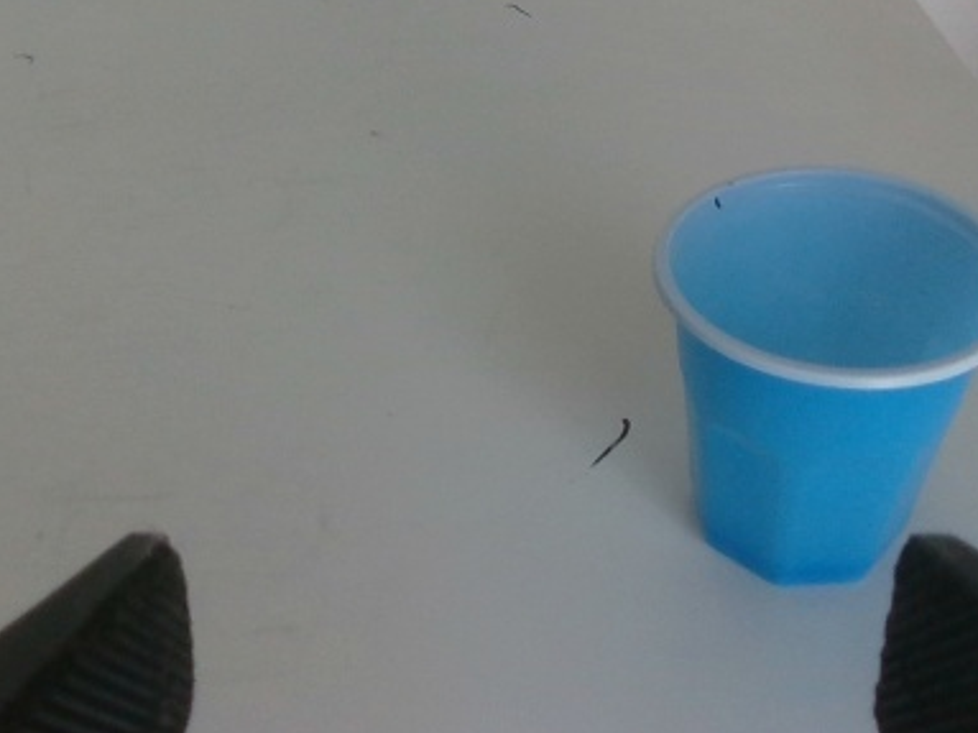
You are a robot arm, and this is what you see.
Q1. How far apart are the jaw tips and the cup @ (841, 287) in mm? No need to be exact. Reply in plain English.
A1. roughly 169 mm

